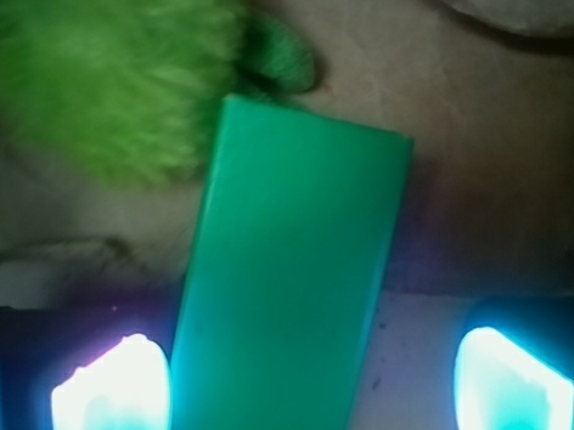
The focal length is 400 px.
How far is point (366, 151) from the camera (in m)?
0.06
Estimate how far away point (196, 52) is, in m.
0.06
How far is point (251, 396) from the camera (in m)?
0.06
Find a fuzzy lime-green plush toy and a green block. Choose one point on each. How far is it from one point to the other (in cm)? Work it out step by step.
Fuzzy lime-green plush toy: pixel (121, 30), depth ~ 5.6 cm
Green block: pixel (305, 187), depth ~ 6.2 cm
Gap in the image plane ~ 3.5 cm
Depth gap = 6.2 - 5.6 = 0.6 cm
Total distance = sqrt(gap in the image plane**2 + depth gap**2) = sqrt(3.5**2 + 0.6**2) = 3.6 cm
